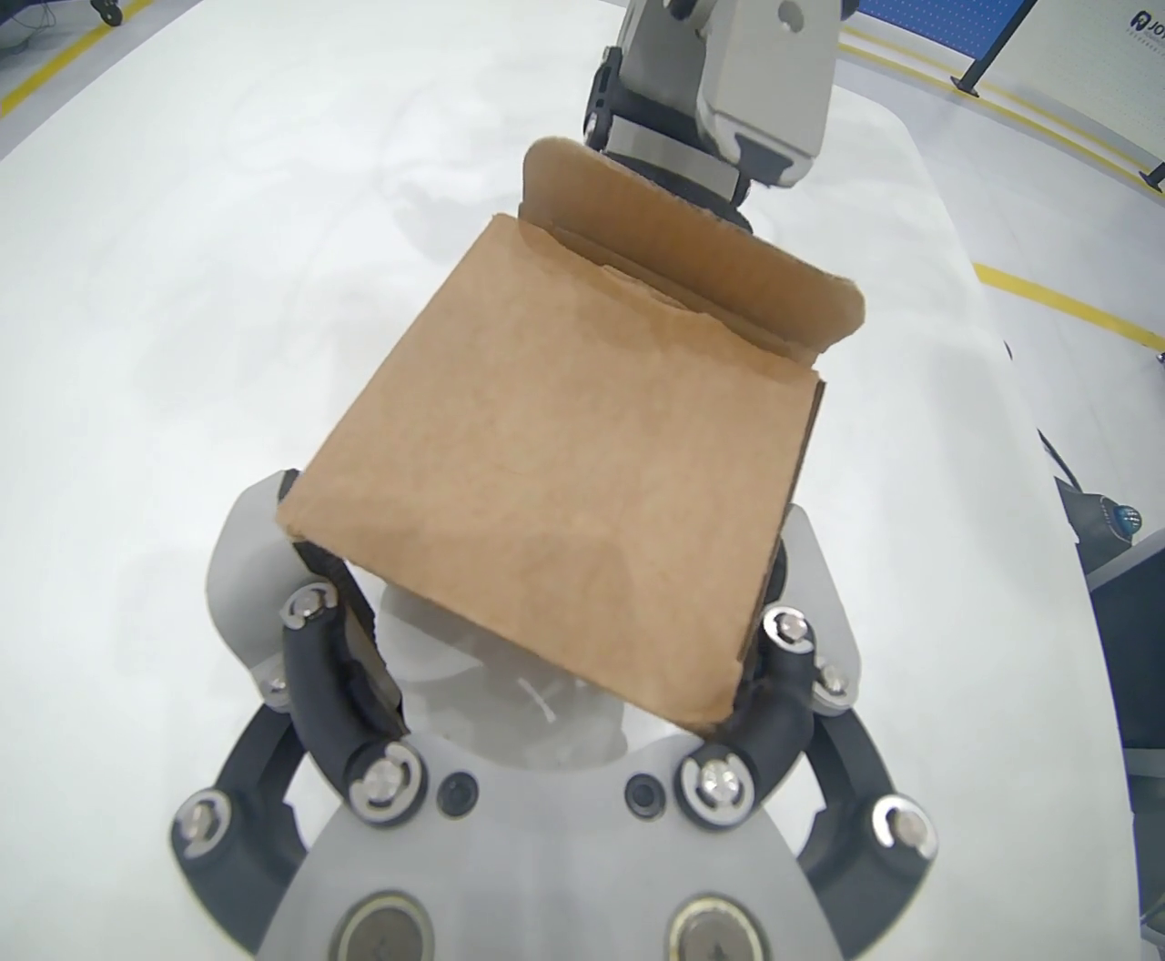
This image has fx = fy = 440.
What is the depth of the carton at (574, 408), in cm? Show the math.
Real size ≈ 8.3 cm
Opposite edges: (411, 328), (784, 511)
Apparent size = √((784 − 411)² + (511 − 328)²) = 415 px
Distance = focal length × real size ÷ apparent size = 440 × 8.3 ÷ 415 = 8.8 cm
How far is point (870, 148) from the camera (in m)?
0.34
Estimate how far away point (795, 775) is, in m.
0.14
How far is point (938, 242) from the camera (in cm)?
30.3
